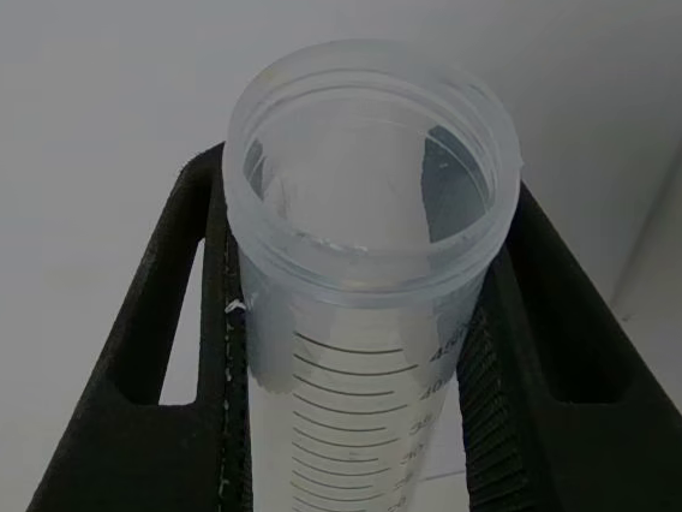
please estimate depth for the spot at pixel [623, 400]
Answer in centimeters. 11.5 centimeters
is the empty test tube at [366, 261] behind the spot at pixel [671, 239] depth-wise Nope
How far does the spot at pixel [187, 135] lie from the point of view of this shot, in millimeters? 232 millimeters
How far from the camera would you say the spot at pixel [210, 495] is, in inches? 3.9 inches
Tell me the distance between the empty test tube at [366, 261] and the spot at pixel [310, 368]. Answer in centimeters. 2.7 centimeters
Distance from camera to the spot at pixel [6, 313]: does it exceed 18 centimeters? Yep
